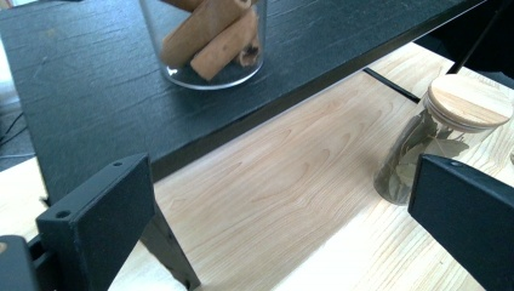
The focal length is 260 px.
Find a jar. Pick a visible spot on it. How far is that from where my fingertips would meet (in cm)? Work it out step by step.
Where the fingertips would meet: at (279, 163), depth ≈ 11.4 cm
Jar: at (206, 32), depth ≈ 13.1 cm
Ahead = object depth − fingertip depth = 13.1 − 11.4 = 1.7 cm
Right of the fingertips ≈ -3.5 cm
Down from the fingertips ≈ -6.4 cm
Distance = √(ahead² + right² + down²) = √(1.7² + (-3.5)² + (-6.4)²) = 7.5 cm
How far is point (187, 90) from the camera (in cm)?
14.9
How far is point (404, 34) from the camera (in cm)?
19.0
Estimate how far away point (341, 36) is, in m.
0.18
